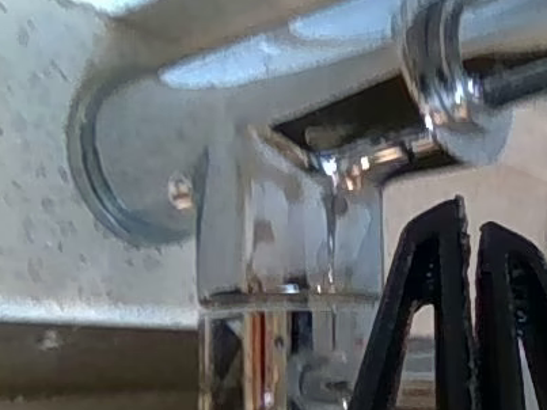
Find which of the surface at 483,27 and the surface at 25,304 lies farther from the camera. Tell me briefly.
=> The surface at 25,304 is the more distant one.
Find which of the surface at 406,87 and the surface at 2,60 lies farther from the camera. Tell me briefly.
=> The surface at 2,60 is the more distant one.
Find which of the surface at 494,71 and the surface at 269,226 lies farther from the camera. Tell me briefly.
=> The surface at 269,226 is the more distant one.
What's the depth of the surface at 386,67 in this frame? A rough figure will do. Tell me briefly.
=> 0.20 m or so.
